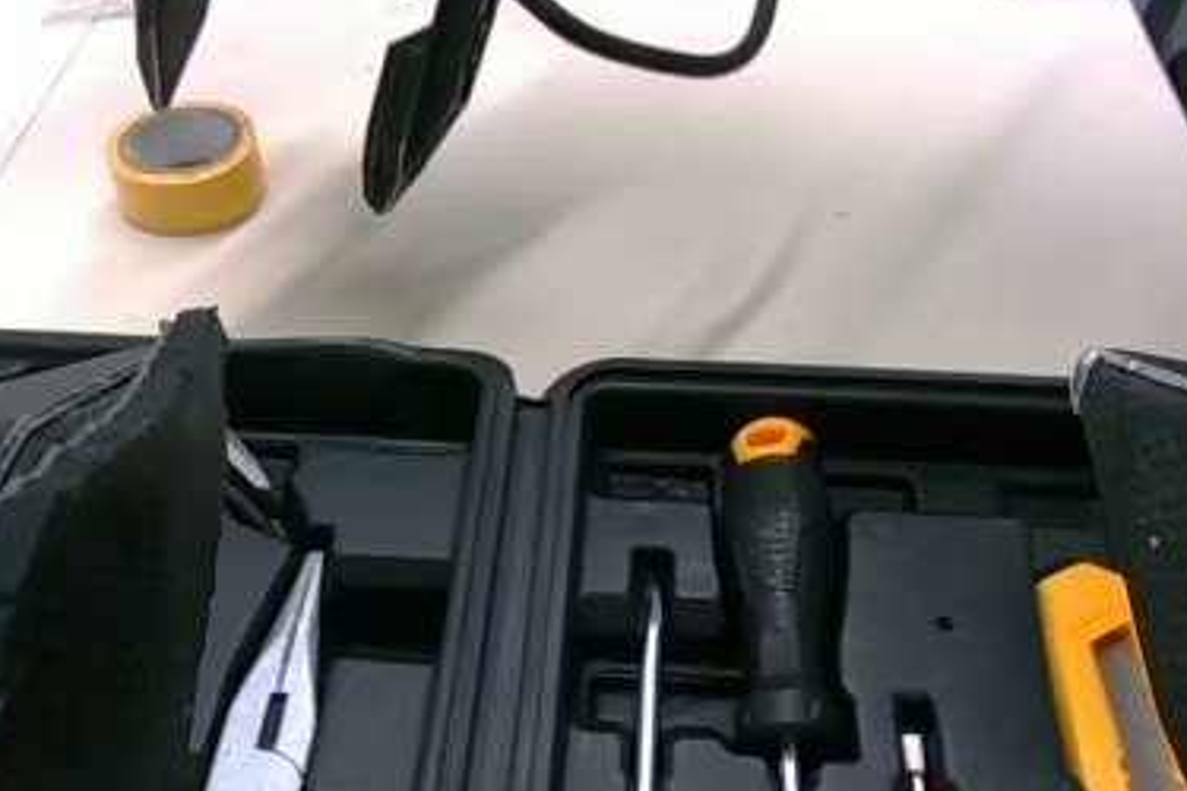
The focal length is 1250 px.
The yellow tape roll width? Tell me briefly.
Answer: roughly 4.7 cm
Please tell me the depth of the yellow tape roll as seen from the camera. Answer in a sentence.
Answer: The depth is 40.8 cm.
